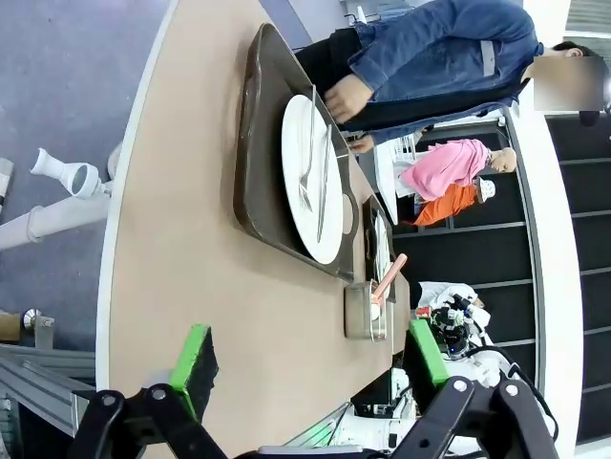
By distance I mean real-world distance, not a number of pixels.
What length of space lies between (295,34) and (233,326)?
304.7 cm

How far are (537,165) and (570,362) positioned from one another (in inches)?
97.41

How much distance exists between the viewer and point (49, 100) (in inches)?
34.53

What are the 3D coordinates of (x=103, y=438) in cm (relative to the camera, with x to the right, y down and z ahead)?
(-5.6, 5.6, 7.3)

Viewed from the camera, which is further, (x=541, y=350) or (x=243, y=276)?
(x=541, y=350)

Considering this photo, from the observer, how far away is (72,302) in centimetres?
93.9

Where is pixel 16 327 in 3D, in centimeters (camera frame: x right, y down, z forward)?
(-81.2, 26.1, 70.8)

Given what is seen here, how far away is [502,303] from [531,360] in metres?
0.875

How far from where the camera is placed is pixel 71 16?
2.950 ft

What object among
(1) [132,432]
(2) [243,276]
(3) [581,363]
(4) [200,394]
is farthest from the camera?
(3) [581,363]

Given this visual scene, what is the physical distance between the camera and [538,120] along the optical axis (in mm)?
3600

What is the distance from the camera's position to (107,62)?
110.1 centimetres

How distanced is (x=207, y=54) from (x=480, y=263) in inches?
170.95

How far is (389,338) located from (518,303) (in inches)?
140.73

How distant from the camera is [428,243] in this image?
165.88 inches

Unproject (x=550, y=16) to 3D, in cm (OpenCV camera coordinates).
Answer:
(236.6, -210.0, 224.5)

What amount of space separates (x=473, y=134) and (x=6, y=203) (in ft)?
14.837

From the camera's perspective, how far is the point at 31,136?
2.700 ft

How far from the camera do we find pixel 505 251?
150.53 inches

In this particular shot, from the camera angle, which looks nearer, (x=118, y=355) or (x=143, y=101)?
(x=118, y=355)

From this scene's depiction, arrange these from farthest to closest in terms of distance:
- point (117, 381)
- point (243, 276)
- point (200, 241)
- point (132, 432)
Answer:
1. point (243, 276)
2. point (200, 241)
3. point (117, 381)
4. point (132, 432)

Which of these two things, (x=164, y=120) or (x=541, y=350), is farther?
(x=541, y=350)

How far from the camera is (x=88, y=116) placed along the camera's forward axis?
3.404 feet
